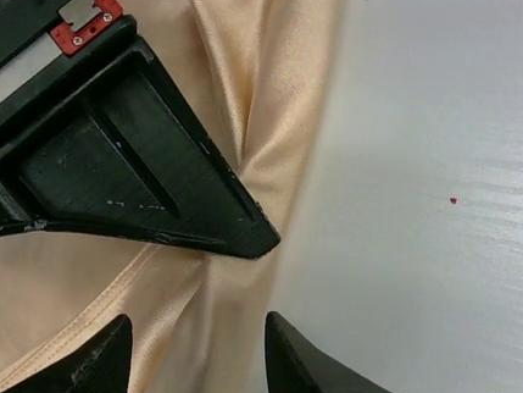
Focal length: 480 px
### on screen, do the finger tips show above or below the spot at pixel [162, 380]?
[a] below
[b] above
[b] above

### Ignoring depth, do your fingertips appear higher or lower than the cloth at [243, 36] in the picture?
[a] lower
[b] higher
[a] lower

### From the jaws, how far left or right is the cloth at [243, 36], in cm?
Right 2.0 centimeters

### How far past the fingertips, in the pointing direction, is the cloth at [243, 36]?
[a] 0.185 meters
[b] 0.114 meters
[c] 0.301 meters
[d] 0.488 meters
[b] 0.114 meters

